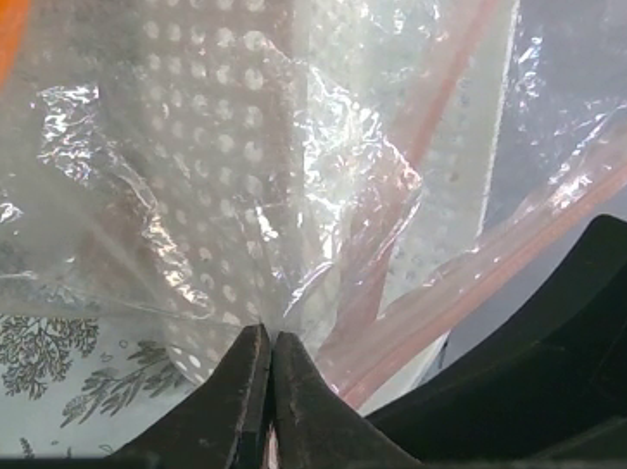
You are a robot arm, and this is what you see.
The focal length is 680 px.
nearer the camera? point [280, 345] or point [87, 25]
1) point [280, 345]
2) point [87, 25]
1) point [280, 345]

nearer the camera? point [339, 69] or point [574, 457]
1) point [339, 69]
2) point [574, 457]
2) point [574, 457]

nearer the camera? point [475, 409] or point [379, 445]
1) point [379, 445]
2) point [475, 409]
1) point [379, 445]

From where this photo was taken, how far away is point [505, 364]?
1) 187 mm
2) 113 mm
1) 187 mm

